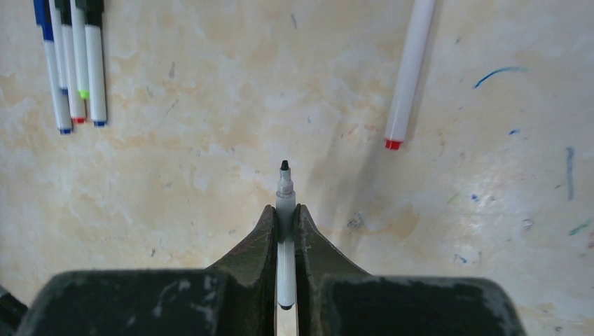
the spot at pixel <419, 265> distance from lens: 167 mm.
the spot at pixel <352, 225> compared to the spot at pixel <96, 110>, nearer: The spot at pixel <352, 225>.
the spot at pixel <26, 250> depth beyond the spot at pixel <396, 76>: 166 mm.
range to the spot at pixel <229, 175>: 202 mm.
